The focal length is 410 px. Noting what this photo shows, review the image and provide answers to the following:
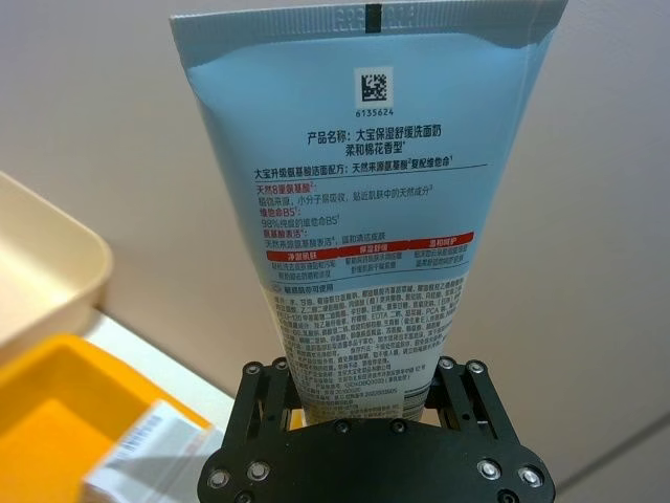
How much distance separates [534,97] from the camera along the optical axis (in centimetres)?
23.5

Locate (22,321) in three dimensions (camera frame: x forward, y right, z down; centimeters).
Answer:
(36.2, -28.0, 6.2)

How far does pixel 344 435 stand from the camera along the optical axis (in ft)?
0.386

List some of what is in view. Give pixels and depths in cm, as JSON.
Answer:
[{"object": "tube", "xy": [361, 200], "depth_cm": 9.5}]

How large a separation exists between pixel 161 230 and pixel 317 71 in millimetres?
313

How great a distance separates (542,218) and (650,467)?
22.1 cm

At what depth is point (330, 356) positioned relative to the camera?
0.124 m

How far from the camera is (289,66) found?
0.256 ft

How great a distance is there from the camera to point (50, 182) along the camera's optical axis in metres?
0.370

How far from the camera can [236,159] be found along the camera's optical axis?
0.088 metres

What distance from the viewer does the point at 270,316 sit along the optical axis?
14.11 inches

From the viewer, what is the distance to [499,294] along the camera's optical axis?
29.0 centimetres

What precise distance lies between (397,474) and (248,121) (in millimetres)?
95

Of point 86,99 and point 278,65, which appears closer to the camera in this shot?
point 278,65

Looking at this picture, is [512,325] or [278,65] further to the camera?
[512,325]

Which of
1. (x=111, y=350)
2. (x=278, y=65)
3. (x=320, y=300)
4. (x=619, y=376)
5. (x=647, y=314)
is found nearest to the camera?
(x=278, y=65)

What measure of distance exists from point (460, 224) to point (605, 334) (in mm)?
242

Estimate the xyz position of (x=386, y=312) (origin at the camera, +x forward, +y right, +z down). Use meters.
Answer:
(0.117, 0.014, 0.017)
